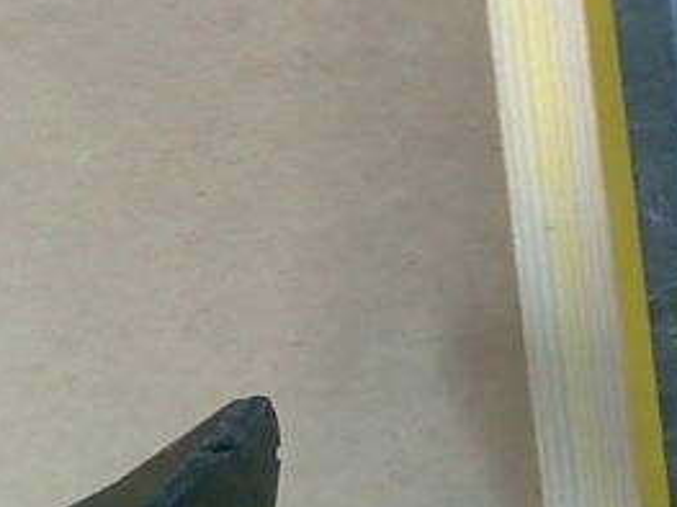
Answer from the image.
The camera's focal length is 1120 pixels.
Q: How far is pixel (441, 299) from me, looking through this camera? Roughly is fine.
A: 191 mm, roughly.
Q: Which one is farther, camera-wise: pixel (21, 155) or pixel (389, 68)?
A: Pixel (21, 155) sits farther back.
Q: Give me the depth of pixel (418, 420). Roughly is fine.
A: The camera is 192 mm from pixel (418, 420).
Q: 110 mm: is pixel (119, 158) farther than that from the camera? Answer yes or no.
A: yes
Q: Is it pixel (191, 459) or pixel (150, 250) that's closer to the camera?
A: The nearer one is pixel (191, 459).
Q: how far between pixel (441, 299) and pixel (21, 155)
Roughly is fine.
A: The distance is about 94 mm.
